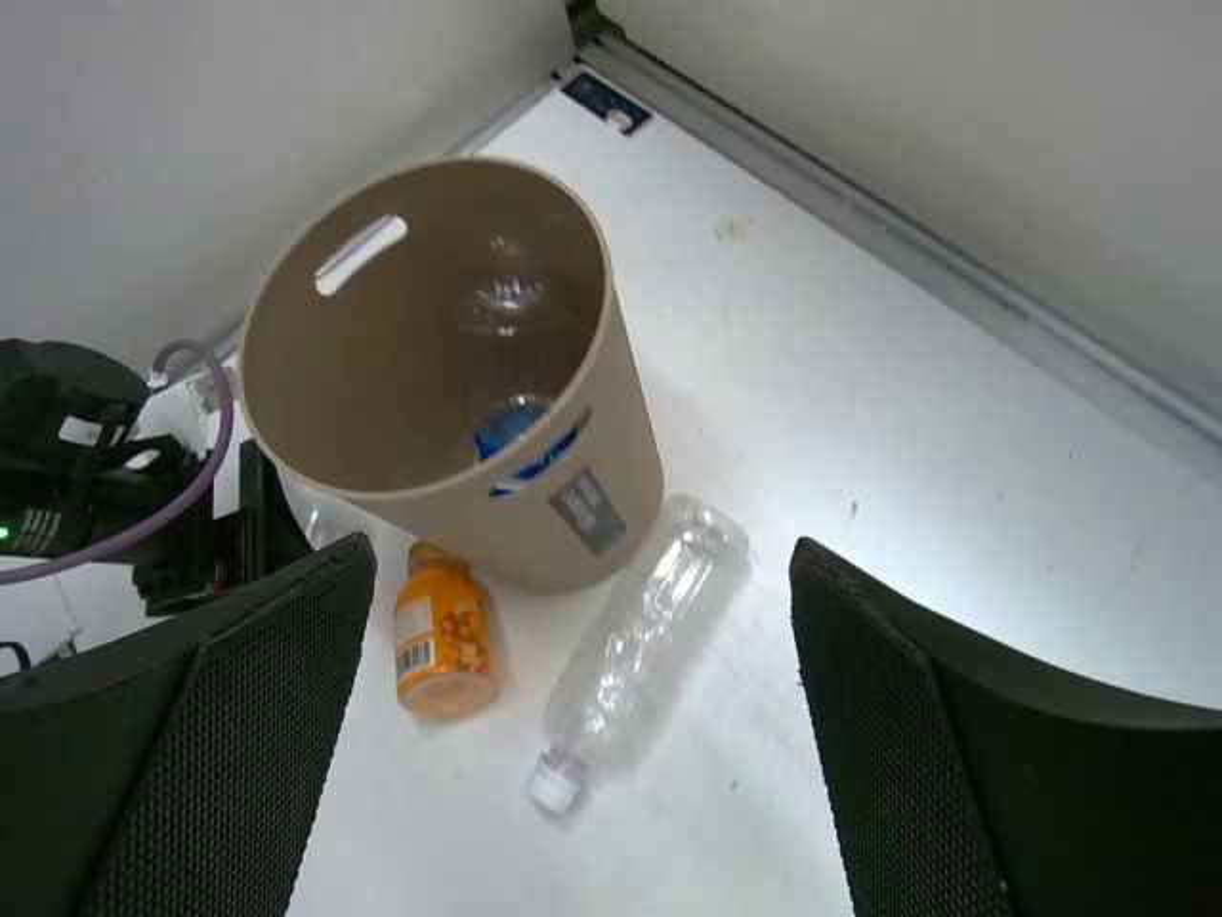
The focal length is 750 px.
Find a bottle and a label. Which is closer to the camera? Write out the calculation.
Bottle: pixel (621, 679), depth ≈ 51.0 cm
Label: pixel (583, 505), depth ≈ 40.9 cm
Comparison: 40.9 < 51.0
Answer: label
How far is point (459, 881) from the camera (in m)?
0.485
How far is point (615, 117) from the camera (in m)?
0.719
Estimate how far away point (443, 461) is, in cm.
54.3
